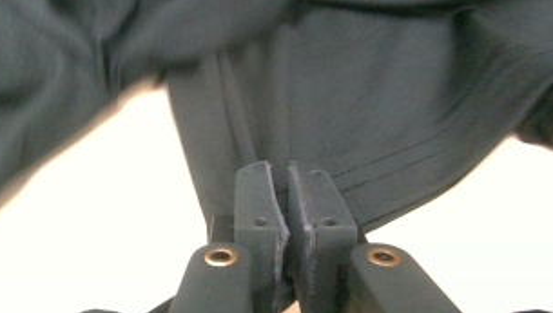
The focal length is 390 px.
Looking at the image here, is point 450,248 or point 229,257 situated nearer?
point 229,257

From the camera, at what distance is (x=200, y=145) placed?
13.2cm

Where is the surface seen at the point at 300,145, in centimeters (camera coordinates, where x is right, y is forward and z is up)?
(0.8, 14.6, 0.4)

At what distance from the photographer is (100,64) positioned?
137 mm

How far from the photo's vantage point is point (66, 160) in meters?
0.12

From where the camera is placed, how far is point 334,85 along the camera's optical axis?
165mm

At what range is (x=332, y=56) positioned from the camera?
0.561 feet

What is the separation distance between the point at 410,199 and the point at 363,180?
0.058ft

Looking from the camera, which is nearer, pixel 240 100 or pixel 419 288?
pixel 419 288

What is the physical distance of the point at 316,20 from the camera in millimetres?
178

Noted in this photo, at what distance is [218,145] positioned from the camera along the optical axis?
0.13 metres

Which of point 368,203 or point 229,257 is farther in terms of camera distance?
point 368,203

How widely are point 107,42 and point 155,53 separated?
0.72 inches

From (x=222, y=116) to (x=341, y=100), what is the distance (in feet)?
0.17

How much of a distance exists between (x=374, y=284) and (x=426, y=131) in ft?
0.36

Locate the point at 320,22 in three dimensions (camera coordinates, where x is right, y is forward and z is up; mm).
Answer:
(19, 177, 59)

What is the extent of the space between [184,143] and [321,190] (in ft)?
0.20

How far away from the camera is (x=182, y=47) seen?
0.15 m

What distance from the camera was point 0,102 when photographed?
0.12 m

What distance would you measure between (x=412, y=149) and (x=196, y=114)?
0.270 ft

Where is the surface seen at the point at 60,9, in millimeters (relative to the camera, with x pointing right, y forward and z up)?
(-82, 144, 56)
